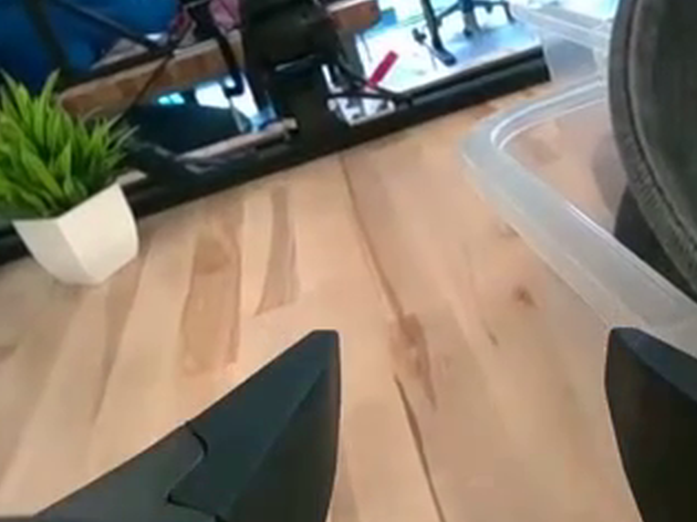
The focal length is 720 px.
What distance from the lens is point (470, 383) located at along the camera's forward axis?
0.356 m

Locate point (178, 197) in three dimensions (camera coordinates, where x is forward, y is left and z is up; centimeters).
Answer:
(73.8, 16.8, 6.3)

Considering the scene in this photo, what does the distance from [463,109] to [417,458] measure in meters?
0.486

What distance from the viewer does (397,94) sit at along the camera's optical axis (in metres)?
0.755

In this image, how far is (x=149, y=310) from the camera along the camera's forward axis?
54.7 cm

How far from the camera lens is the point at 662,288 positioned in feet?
0.425

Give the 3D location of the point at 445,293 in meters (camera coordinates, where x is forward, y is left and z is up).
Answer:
(0.436, -0.060, -0.019)

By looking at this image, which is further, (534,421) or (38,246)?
(38,246)

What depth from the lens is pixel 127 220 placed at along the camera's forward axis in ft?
2.099

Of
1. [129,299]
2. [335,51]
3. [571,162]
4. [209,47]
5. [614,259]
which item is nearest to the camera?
[614,259]

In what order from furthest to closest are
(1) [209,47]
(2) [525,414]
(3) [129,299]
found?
(1) [209,47] → (3) [129,299] → (2) [525,414]

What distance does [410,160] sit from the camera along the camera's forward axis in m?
0.651

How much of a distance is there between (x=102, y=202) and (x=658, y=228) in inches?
22.05

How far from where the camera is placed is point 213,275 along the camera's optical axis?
56.5 cm

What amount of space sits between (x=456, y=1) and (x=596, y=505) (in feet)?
12.096

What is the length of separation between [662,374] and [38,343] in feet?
1.795

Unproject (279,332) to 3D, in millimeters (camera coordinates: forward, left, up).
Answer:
(460, 42, -45)

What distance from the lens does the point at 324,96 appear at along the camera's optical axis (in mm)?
721

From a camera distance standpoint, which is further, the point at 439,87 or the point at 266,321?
the point at 439,87

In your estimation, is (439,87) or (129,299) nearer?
(129,299)

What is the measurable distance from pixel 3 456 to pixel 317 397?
417 mm

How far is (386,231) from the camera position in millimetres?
541
